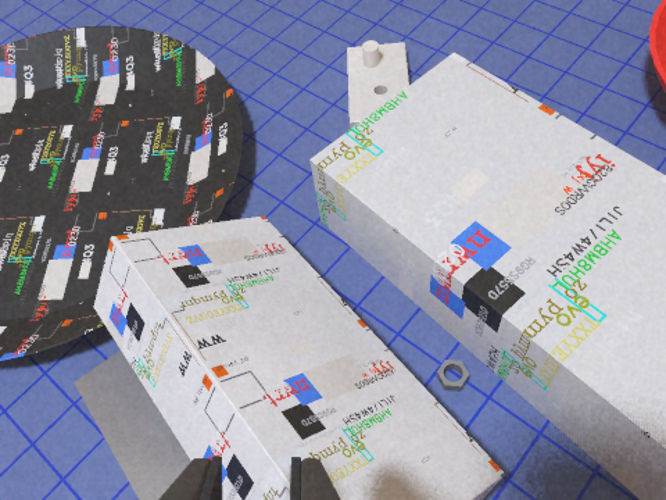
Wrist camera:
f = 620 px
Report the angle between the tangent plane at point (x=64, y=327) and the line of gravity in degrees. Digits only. 59
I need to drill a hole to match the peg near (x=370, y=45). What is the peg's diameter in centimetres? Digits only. 1.0
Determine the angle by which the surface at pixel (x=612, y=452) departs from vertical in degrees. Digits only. 0
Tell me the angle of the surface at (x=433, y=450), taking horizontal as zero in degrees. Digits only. 36
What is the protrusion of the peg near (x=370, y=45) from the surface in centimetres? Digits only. 1.3
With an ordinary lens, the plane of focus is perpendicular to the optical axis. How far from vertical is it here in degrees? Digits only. 57
